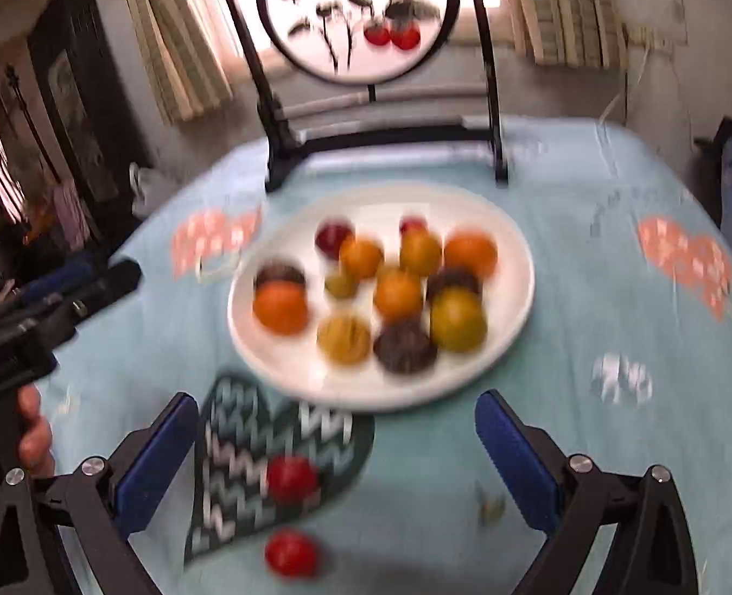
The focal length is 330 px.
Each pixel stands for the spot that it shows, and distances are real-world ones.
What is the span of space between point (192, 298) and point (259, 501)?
0.24 metres

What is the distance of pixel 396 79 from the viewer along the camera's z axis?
0.38m

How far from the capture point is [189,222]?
0.45 meters

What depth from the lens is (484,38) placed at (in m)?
0.31

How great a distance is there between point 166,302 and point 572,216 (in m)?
0.46

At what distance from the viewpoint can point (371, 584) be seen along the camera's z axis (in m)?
0.13

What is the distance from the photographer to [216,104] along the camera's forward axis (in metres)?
0.99

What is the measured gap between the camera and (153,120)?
46.44 inches

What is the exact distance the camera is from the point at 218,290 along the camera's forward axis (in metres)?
0.34

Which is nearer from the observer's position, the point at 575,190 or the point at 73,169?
the point at 575,190

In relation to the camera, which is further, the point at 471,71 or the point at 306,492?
the point at 471,71

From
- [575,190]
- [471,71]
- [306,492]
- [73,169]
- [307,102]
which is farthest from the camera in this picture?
[73,169]

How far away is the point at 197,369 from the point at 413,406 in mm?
188

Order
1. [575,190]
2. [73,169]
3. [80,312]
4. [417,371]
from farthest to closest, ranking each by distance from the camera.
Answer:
[73,169] > [575,190] > [417,371] > [80,312]

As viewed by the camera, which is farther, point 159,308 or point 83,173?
point 83,173

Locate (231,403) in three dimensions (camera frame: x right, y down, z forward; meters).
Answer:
(-0.103, 0.082, 0.234)

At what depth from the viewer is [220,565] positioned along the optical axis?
5.68 inches

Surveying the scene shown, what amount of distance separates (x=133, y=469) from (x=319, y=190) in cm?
42.8

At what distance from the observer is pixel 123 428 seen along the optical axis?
0.23m

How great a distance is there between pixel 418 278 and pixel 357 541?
20.1 cm

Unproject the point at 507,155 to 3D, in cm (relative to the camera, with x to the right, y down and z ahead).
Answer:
(21.2, -20.8, 43.1)

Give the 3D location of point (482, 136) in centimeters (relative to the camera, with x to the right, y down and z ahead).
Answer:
(16.7, -22.4, 41.0)

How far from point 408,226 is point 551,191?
19.5 centimetres
